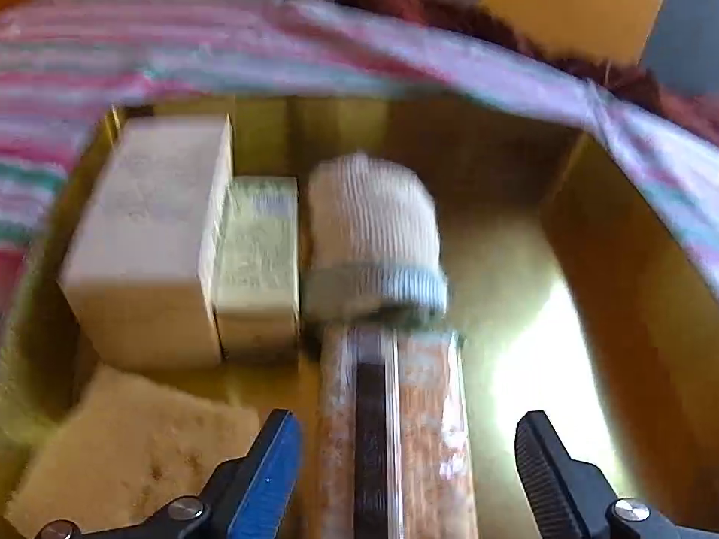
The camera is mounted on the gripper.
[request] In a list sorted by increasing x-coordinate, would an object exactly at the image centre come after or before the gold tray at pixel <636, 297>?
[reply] before
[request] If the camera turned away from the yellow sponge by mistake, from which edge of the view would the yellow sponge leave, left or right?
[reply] left
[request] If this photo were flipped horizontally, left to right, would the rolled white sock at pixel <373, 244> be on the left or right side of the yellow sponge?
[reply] left
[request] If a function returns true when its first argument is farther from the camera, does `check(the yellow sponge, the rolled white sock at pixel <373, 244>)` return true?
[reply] no
